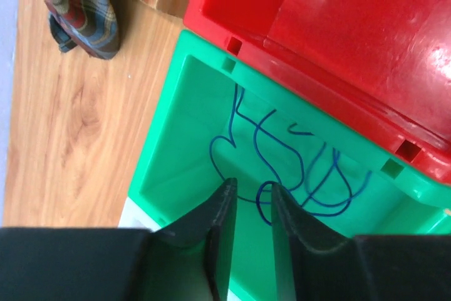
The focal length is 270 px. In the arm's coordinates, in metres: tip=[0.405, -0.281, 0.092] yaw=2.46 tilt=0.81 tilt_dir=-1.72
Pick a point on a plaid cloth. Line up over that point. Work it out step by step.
Plaid cloth: at (82, 21)
Going straight down, the gripper lands at: (297, 161)
Gap right in the picture ≈ -0.155 m
Gap up in the picture ≈ 0.104 m
Picture right, in the arm's axes = (cos(yaw), sin(yaw)) = (cos(2.46), sin(2.46)) = (-0.777, 0.630)
Picture up, in the arm's axes = (-sin(yaw), cos(yaw)) = (-0.630, -0.777)
Move = gap right × picture right + gap up × picture up = -0.155 × (-0.777, 0.630) + 0.104 × (-0.630, -0.777) = (0.055, -0.178) m
Target = tip + move = (0.405, -0.281) + (0.055, -0.178) = (0.460, -0.459) m
Length of the move = √(0.055² + (-0.178)²) = 0.186 m
Lined up to begin with (within 0.02 m)? 0.186 ≥ 0.02, so no
